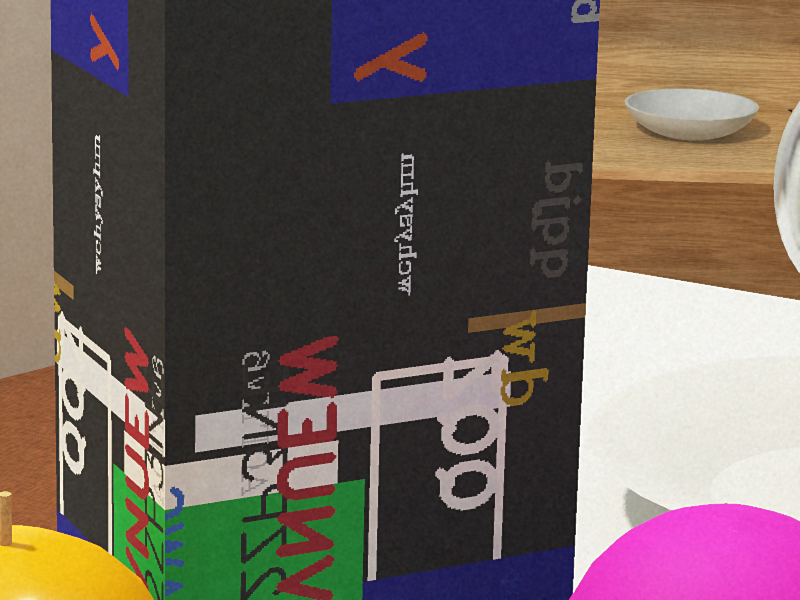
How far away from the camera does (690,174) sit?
240.6 cm

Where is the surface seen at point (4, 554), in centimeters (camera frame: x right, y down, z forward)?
(-7.5, 4.8, 55.2)

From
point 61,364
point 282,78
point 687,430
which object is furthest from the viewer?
point 687,430

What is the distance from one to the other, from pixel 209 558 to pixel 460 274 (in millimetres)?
77

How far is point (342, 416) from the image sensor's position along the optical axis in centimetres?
59.3

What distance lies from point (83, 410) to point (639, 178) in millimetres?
1814

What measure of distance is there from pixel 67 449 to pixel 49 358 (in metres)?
2.938

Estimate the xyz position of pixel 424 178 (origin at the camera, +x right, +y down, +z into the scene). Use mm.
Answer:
(5, -24, 586)

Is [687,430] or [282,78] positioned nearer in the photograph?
[282,78]

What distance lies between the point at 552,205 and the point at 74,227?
0.327 ft

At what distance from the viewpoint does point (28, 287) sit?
3.498 m

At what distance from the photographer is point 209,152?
563mm

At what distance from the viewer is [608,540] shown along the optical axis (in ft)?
2.391

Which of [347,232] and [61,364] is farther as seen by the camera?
[61,364]

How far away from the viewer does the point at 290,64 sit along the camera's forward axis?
0.565 meters

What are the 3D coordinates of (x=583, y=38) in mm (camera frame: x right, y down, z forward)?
(37, -53, 593)

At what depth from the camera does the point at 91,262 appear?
23.73 inches

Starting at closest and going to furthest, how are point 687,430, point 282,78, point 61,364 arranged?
point 282,78
point 61,364
point 687,430

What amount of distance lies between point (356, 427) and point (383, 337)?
0.019 metres

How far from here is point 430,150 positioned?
585 millimetres

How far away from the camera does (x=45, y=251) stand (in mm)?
3503

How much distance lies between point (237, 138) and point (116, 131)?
30mm
